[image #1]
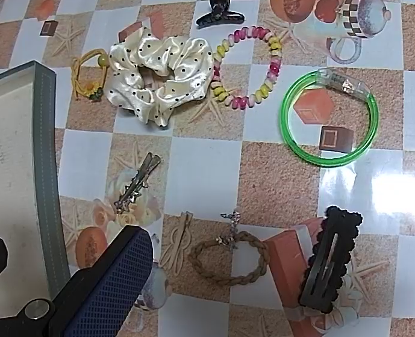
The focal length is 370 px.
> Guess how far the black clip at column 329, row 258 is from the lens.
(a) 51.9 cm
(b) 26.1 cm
(b) 26.1 cm
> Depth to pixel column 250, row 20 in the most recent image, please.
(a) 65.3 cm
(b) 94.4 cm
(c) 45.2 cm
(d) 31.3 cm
(d) 31.3 cm
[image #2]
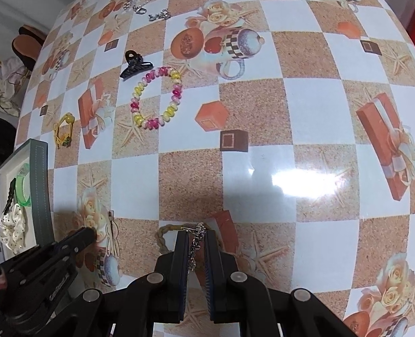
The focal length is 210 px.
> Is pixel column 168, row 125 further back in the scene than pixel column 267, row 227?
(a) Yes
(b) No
(a) Yes
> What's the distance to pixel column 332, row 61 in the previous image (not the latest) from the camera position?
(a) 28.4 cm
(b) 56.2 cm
(a) 28.4 cm
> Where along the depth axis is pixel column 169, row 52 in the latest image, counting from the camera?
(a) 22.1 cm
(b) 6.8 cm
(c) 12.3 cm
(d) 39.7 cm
(a) 22.1 cm
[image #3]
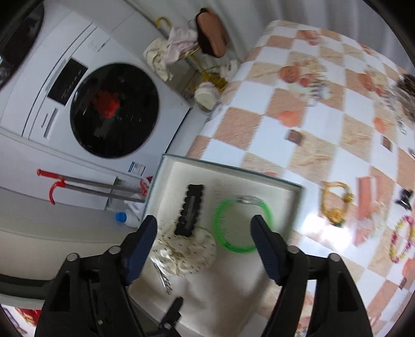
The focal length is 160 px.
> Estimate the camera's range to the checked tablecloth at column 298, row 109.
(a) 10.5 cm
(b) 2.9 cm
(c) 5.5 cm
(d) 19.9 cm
(d) 19.9 cm
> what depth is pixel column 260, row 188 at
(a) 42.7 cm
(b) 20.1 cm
(b) 20.1 cm
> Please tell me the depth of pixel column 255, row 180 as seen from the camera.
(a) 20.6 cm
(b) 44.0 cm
(a) 20.6 cm
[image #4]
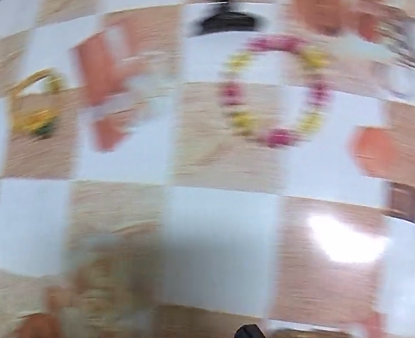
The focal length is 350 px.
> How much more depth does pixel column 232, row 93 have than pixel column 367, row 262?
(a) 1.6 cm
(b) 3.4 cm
(b) 3.4 cm
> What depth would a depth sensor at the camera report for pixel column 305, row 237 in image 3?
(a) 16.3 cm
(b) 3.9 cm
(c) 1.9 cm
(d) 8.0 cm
(a) 16.3 cm
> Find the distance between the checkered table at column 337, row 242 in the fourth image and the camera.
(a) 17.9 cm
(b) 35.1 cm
(a) 17.9 cm
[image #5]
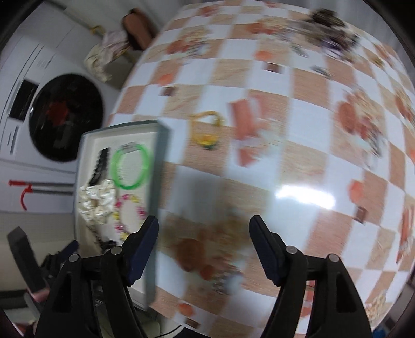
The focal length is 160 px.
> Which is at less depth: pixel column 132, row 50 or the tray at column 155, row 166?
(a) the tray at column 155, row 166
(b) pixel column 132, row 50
(a) the tray at column 155, row 166
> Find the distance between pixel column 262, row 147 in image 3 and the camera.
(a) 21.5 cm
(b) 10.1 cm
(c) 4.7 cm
(a) 21.5 cm
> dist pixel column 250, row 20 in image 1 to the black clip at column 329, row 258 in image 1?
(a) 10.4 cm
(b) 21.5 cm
(b) 21.5 cm
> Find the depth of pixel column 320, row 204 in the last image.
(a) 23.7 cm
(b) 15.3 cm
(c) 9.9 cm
(b) 15.3 cm
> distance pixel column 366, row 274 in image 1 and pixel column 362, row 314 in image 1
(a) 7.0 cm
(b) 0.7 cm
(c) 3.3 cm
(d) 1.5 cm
(c) 3.3 cm
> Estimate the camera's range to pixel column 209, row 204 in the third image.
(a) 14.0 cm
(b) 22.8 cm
(b) 22.8 cm
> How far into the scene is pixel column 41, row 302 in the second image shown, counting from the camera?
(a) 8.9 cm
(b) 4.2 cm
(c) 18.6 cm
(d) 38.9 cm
(a) 8.9 cm
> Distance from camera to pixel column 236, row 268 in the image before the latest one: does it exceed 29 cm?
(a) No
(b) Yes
(a) No
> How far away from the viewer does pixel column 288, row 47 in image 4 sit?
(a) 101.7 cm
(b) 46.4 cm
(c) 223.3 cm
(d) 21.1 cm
(d) 21.1 cm
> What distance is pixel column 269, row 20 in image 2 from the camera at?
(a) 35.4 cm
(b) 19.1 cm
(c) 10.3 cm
(b) 19.1 cm
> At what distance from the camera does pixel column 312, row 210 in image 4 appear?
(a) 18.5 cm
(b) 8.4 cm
(a) 18.5 cm
